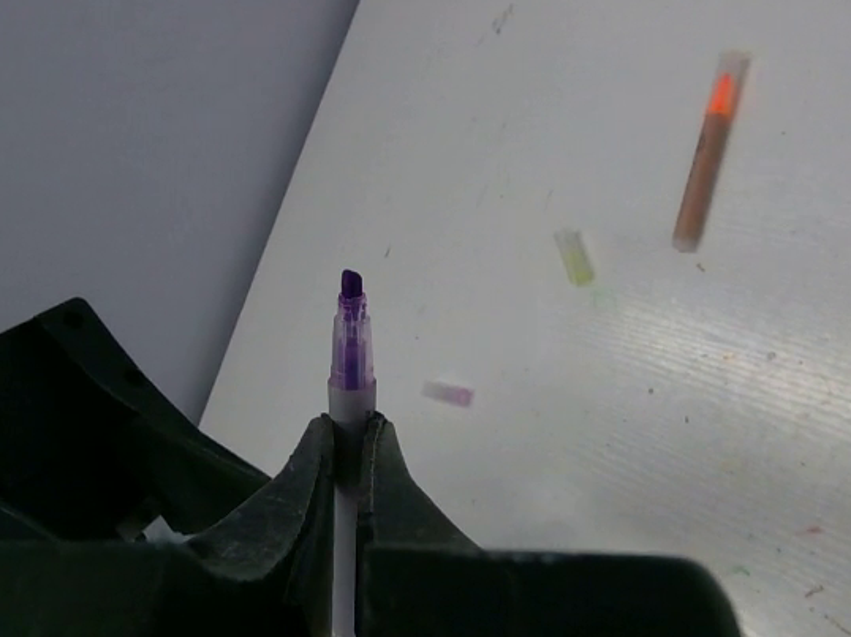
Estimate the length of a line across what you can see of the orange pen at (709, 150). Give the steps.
Real span ≈ 12.4 cm
Edge pixels: (682, 251), (736, 52)
Span in pixels = √((736 - 682)² + (251 - 52)²) = 206 px
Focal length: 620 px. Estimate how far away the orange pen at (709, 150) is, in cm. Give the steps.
Depth = focal length × real span / span in pixels = 620 × 12.4 / 206 = 37.3 cm
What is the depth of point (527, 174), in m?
0.46
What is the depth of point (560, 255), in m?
0.42
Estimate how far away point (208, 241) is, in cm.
71.9
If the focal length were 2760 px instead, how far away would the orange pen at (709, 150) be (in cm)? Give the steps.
Depth = focal length × real span / span in pixels = 2760 × 12.4 / 206 = 166.1 cm
